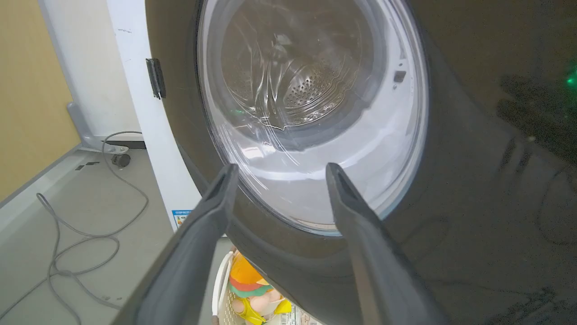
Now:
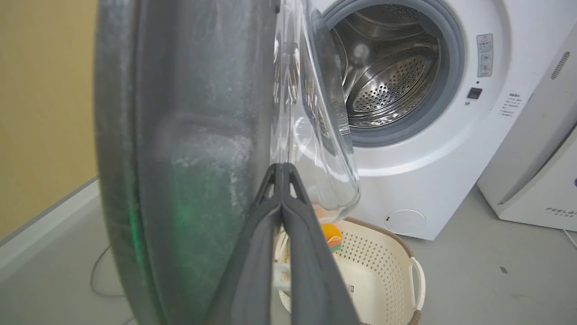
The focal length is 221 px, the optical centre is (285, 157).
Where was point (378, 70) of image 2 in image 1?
[301, 64]
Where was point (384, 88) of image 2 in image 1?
[310, 82]
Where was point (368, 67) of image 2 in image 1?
[290, 61]
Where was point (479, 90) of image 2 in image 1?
[403, 73]
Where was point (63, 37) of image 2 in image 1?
out of view
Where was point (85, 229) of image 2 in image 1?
out of view
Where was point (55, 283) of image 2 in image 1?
out of view
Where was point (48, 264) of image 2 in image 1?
out of view
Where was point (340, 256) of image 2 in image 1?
hidden
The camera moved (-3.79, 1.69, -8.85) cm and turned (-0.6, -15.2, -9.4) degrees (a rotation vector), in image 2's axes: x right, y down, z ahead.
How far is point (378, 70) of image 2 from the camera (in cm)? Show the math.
In image 1: (301, 64)
Lens distortion: small
With the camera's turn undone = (301, 64) rotated by (0.6, 15.2, 9.4) degrees = (379, 64)
Parallax in y = 64 - 70 = -6 px, too small to triangulate
Estimated depth: about 78.7 cm
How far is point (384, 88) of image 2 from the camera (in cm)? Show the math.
In image 1: (310, 82)
Lens distortion: small
With the camera's turn undone = (310, 82) rotated by (0.6, 15.2, 9.4) degrees = (386, 84)
Parallax in y = 84 - 88 = -4 px, too small to triangulate
Estimated depth: about 80.5 cm
